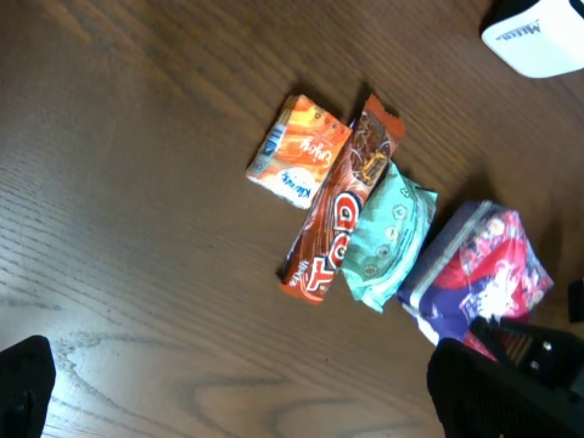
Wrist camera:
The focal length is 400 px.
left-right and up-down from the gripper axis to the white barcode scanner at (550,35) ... 25.0 cm to the right / 6.7 cm up
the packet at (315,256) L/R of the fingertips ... Right
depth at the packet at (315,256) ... 33.3 cm
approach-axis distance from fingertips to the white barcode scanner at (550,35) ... 27.7 cm
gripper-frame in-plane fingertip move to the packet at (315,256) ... 6.5 cm to the right / 10.1 cm down
